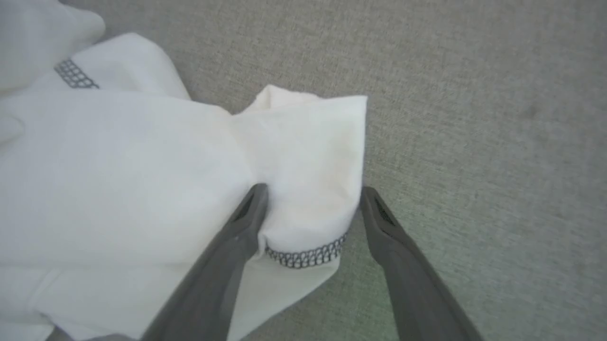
camera-to-spot at pixel (457,271) distance	9.1 centimetres.
the spot at pixel (351,22) distance from viewpoint	10.4 centimetres.
distance camera to the spot at pixel (299,28)	10.5 centimetres.
estimated depth of the spot at pixel (200,66)	10.5 centimetres.
camera depth of the spot at pixel (96,22)	11.4 centimetres.
camera-to-spot at pixel (207,82) distance	10.4 centimetres.
depth reading for the spot at pixel (266,58)	10.3 centimetres.
